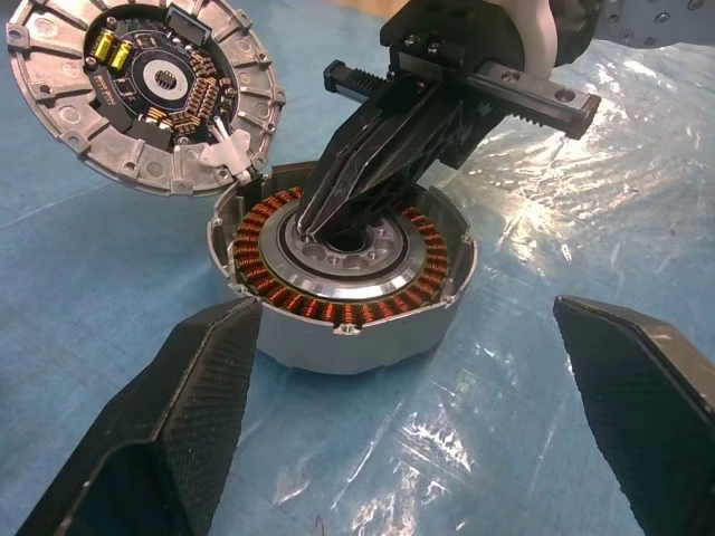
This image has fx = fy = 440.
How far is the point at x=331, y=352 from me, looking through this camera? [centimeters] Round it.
13 cm
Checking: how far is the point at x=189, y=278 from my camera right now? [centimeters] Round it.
17 cm
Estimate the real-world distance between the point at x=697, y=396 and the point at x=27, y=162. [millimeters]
281 mm
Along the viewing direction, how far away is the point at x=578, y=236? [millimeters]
221 mm
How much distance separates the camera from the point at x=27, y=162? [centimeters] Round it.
22 cm
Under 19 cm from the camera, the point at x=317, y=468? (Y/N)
Y
